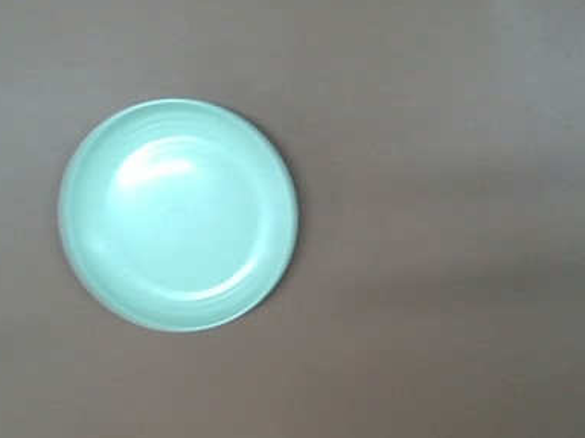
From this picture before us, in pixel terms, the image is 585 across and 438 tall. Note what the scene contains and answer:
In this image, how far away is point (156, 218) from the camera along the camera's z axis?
1.733ft

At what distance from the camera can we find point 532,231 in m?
0.541

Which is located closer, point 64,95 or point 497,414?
point 64,95

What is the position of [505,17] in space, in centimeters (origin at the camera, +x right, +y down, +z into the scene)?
(18.0, -16.9, 52.0)

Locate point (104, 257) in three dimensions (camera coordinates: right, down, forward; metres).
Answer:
(-0.168, 0.035, 0.525)

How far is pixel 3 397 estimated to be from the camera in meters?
0.549

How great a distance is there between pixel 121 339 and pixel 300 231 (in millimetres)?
197

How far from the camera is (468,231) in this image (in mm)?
540

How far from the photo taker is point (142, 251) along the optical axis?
53.1cm

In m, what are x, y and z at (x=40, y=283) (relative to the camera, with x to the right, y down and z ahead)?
(-0.233, 0.060, 0.538)

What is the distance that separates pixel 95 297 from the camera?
539 millimetres

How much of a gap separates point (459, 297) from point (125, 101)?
1.140 feet

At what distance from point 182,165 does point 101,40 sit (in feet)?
0.405

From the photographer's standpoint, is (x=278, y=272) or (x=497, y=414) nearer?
(x=278, y=272)

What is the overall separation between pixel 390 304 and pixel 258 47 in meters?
0.257

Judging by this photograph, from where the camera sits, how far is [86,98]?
0.521 metres

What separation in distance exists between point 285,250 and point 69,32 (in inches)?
10.23

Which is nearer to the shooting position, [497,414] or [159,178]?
[159,178]

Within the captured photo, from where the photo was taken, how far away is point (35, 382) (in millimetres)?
548

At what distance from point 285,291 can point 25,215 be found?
0.245 metres

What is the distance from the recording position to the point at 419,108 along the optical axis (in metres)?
0.527
